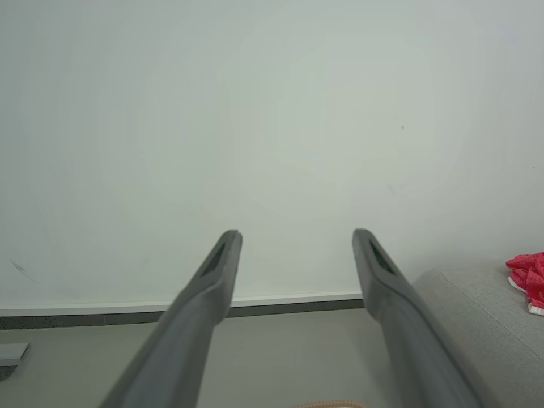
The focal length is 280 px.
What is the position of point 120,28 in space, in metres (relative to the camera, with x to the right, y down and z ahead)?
(-0.271, -0.316, 0.511)

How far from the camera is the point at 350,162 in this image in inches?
27.68

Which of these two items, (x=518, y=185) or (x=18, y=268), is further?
(x=518, y=185)

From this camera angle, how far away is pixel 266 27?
55.3 cm

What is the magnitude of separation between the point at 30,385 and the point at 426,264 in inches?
43.53

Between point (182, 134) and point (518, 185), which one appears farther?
point (518, 185)

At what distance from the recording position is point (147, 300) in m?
0.735

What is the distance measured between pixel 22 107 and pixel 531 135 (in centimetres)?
128.7

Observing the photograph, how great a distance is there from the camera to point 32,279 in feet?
2.132

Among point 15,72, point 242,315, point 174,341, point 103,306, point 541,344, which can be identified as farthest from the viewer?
point 242,315

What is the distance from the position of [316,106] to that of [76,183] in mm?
541

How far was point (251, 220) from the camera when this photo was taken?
70.9cm

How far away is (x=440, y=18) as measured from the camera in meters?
0.606

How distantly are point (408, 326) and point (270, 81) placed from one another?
60.4 centimetres

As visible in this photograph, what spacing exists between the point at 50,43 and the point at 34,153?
20.8 centimetres

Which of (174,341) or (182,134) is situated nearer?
(174,341)

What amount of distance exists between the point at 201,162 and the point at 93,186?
230mm

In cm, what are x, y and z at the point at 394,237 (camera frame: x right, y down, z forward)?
(38.1, 10.4, 83.0)

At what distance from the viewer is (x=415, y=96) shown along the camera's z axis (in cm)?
66.7

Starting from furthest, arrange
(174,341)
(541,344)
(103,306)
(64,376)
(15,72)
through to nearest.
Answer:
(103,306)
(64,376)
(15,72)
(541,344)
(174,341)

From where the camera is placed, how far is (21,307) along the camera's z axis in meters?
0.666

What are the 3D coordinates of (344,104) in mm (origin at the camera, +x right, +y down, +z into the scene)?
(169, -233, 643)

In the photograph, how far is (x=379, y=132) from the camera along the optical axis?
0.687 m
